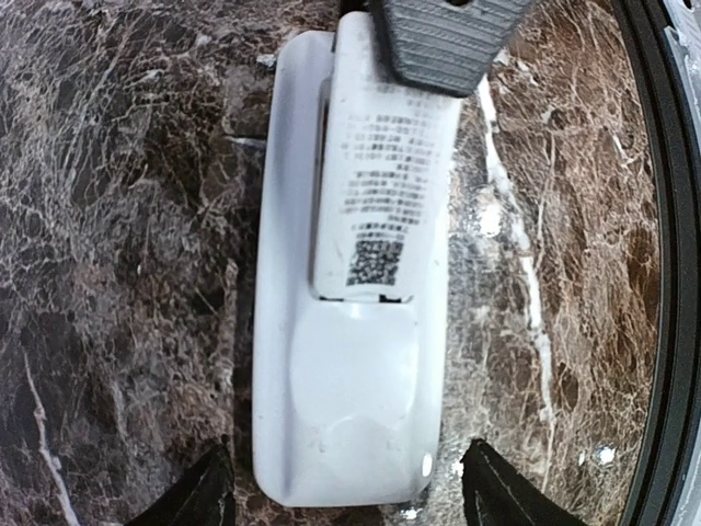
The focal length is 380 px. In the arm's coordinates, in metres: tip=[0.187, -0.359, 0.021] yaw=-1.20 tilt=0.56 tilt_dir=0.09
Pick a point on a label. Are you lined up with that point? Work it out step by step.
Label: pixel (390, 132)
Spot straight below the gripper: (350, 464)
Offset right in the image ≈ 0.001 m
Offset up in the image ≈ 0.072 m
Image right, in the arm's axes = (cos(yaw), sin(yaw)) = (cos(-1.20), sin(-1.20)) = (0.362, -0.932)
Image up, in the arm's axes = (-sin(yaw), cos(yaw)) = (0.932, 0.362)
Move = offset right × image right + offset up × image up = 0.001 × (0.362, -0.932) + 0.072 × (0.932, 0.362) = (0.067, 0.025) m
New position = tip + move = (0.187, -0.359) + (0.067, 0.025) = (0.254, -0.334) m
Distance to move = √(0.067² + 0.025²) = 0.072 m
Lined up (within 0.02 m)? 0.072 ≥ 0.02, so no
